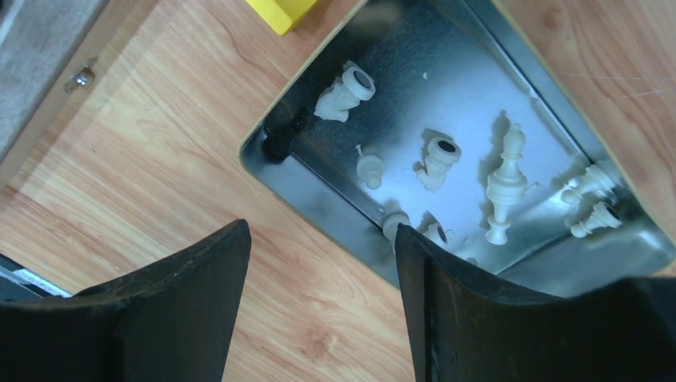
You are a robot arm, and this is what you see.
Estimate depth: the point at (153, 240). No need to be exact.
24 centimeters.

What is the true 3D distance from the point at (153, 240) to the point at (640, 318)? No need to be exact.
26 centimeters.

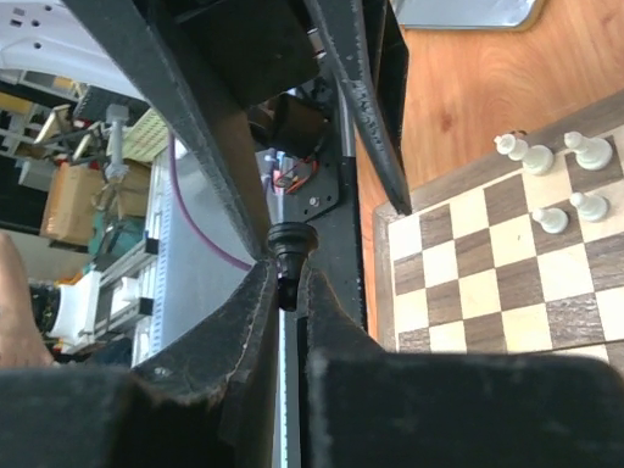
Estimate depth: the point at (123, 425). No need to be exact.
3 centimeters.

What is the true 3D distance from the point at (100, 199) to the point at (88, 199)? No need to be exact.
26 centimeters.

